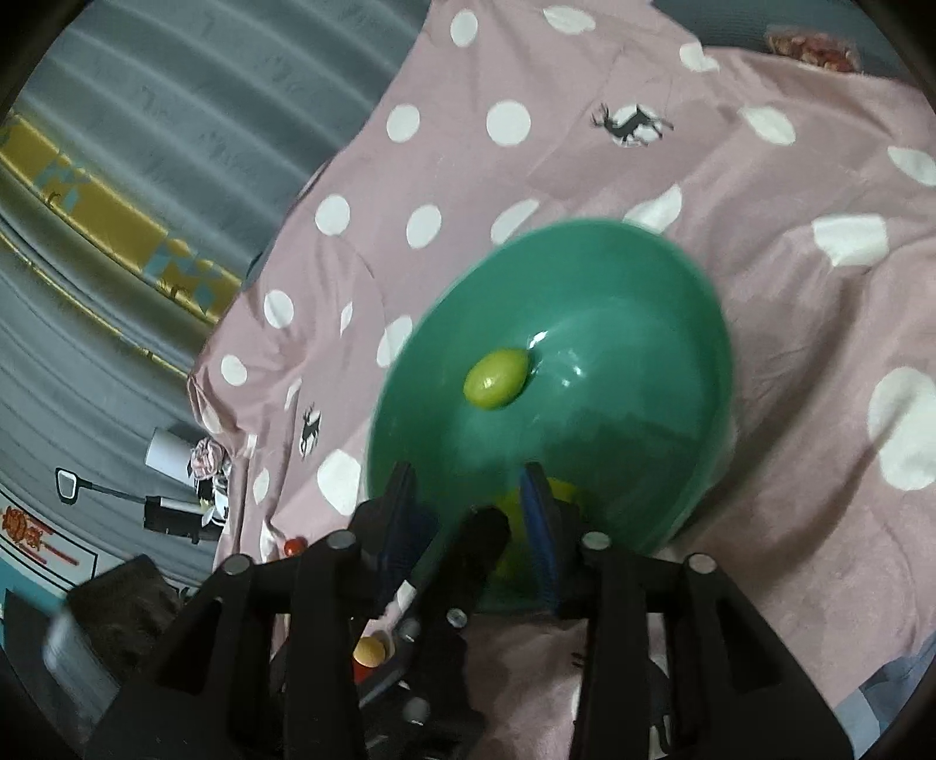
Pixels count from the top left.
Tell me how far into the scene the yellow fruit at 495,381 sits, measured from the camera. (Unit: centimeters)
24 centimeters
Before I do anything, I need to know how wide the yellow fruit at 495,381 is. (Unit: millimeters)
35 millimeters
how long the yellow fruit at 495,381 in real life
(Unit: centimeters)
5 centimeters
